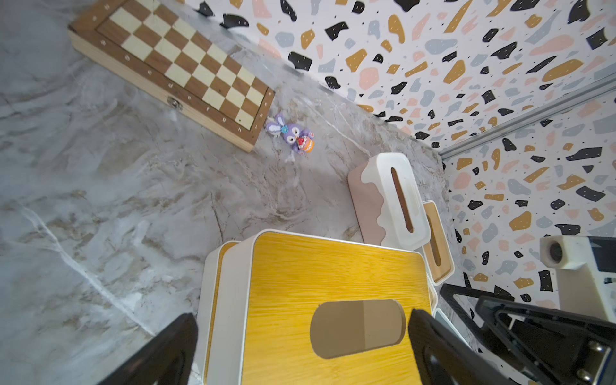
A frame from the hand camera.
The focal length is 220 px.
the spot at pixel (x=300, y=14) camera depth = 407 millimetres
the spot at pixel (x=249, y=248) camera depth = 144 millimetres
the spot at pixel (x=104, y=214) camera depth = 248 millimetres
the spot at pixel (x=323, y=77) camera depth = 538 millimetres
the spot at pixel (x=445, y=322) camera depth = 475 millimetres
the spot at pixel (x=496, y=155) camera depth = 725 millimetres
